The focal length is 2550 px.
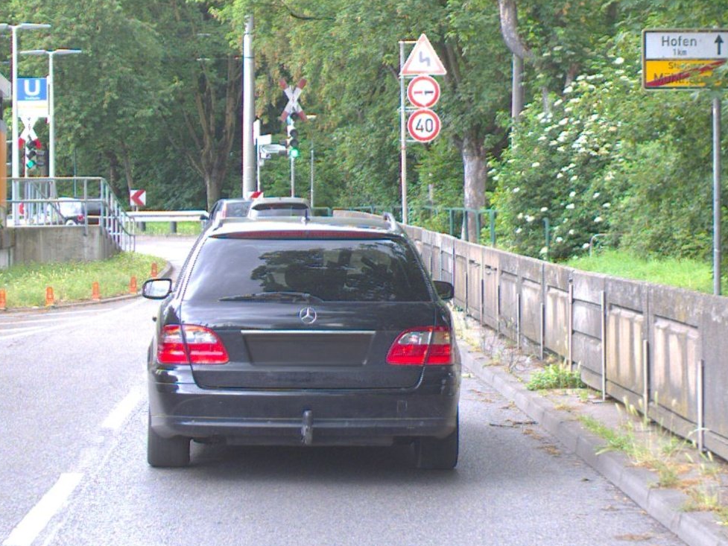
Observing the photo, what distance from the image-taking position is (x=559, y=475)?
14966 millimetres

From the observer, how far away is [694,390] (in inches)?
613

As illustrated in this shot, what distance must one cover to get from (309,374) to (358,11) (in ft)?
197

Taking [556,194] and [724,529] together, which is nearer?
[724,529]

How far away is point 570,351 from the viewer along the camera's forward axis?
22692 mm

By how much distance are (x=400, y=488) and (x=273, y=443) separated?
2.76ft

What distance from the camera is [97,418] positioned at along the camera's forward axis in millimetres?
18175

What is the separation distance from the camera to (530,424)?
1836 centimetres

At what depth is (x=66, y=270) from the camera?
146 feet

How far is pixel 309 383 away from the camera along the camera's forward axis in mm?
13372

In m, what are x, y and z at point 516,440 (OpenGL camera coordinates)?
(1.03, -1.12, -17.26)

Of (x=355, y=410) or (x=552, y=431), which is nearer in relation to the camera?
(x=355, y=410)

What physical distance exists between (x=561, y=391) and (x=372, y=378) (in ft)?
22.6

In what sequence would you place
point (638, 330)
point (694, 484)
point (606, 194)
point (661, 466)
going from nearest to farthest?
point (694, 484), point (661, 466), point (638, 330), point (606, 194)

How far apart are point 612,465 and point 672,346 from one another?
156cm

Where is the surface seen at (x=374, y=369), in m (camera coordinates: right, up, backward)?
(0.05, -0.50, -13.36)

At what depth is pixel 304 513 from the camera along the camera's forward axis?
12.9m

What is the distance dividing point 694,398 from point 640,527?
3.05 metres

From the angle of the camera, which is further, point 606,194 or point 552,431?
point 606,194

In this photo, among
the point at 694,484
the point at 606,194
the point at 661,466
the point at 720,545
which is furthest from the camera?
the point at 606,194

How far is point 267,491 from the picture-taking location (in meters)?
13.8

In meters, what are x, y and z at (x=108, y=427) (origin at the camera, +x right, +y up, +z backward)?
(-1.77, -1.06, -17.71)

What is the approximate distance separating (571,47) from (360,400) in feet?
112
